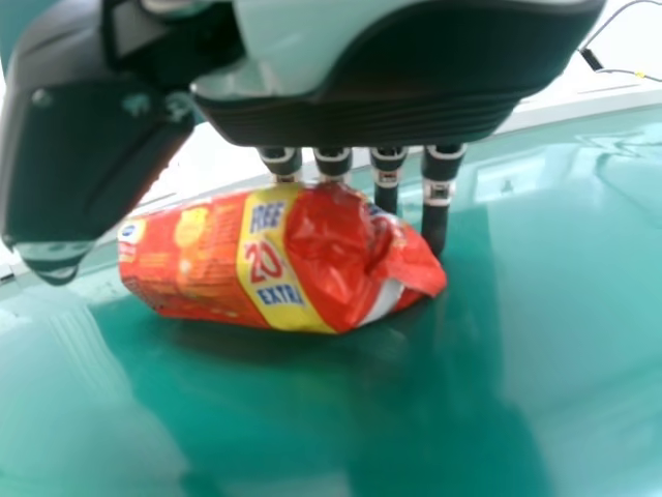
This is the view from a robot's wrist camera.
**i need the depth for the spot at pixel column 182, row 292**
13 cm or so.

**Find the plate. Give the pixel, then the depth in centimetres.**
This photo doesn't show any plate.

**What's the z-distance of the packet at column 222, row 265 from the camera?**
12 cm.

